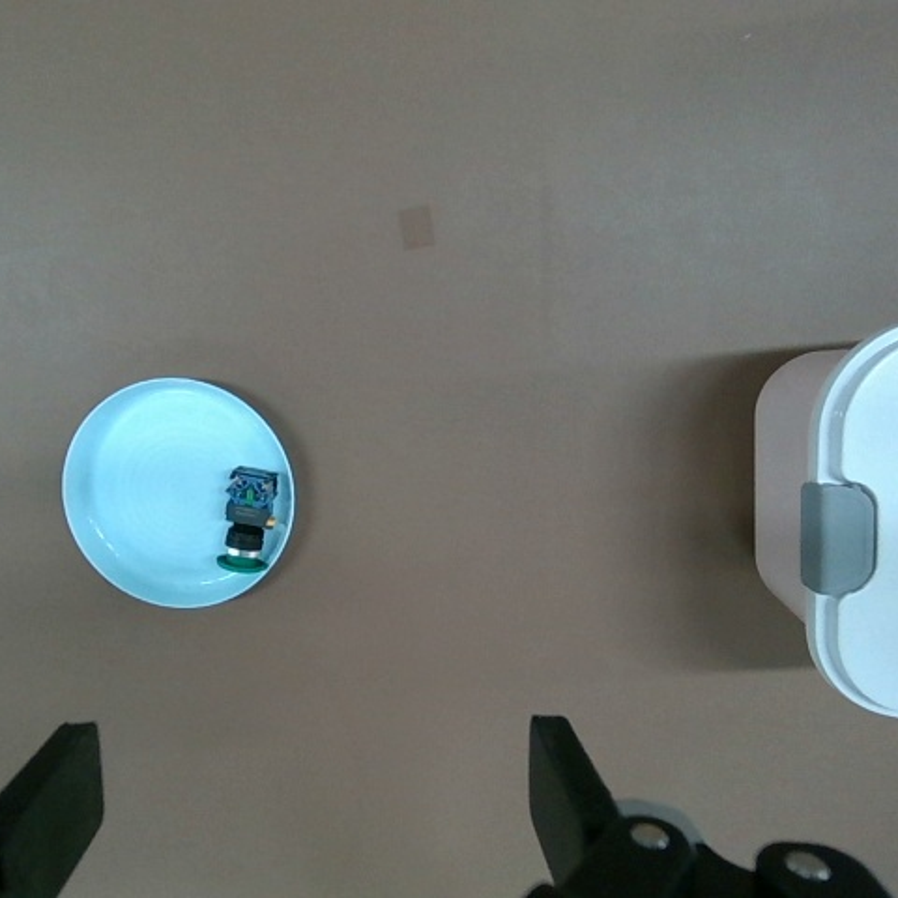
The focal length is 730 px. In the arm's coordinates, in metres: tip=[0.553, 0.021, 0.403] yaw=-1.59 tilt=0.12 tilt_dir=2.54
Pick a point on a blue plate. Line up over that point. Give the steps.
Blue plate: at (158, 449)
Spot straight below the gripper: (385, 439)
Offset right in the picture ≈ -0.181 m
Offset up in the picture ≈ -0.006 m
Picture right, in the arm's axes = (cos(yaw), sin(yaw)) = (cos(-1.59), sin(-1.59)) = (-0.019, -1.000)
Picture up, in the arm's axes = (-sin(yaw), cos(yaw)) = (1.000, -0.019)
Move = offset right × picture right + offset up × picture up = -0.181 × (-0.019, -1.000) + (-0.006) × (1.000, -0.019) = (-0.003, 0.181) m
Target = tip + move = (0.553, 0.021) + (-0.003, 0.181) = (0.550, 0.202) m
Distance to move = √((-0.003)² + 0.181²) = 0.181 m
Already lined up (within 0.02 m)? 0.181 ≥ 0.02, so no
